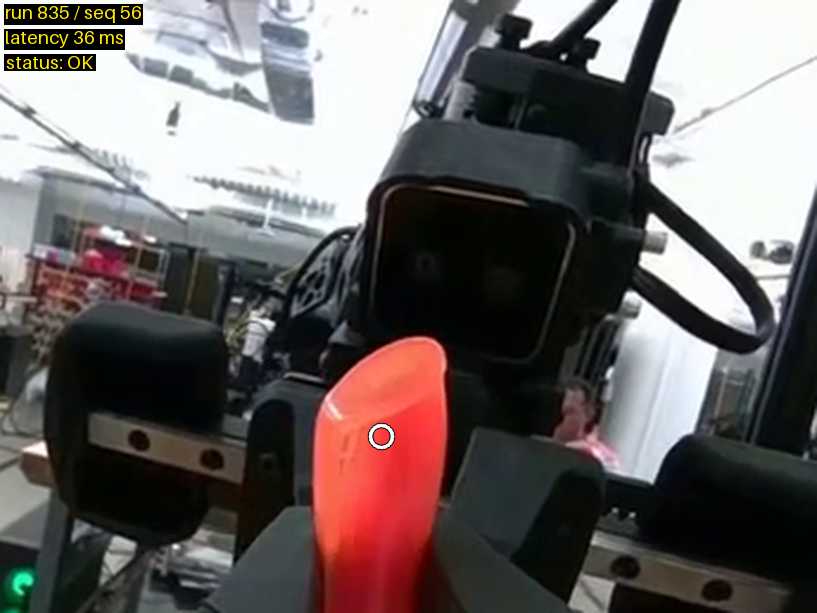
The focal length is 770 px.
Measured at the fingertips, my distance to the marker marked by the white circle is 3 cm.
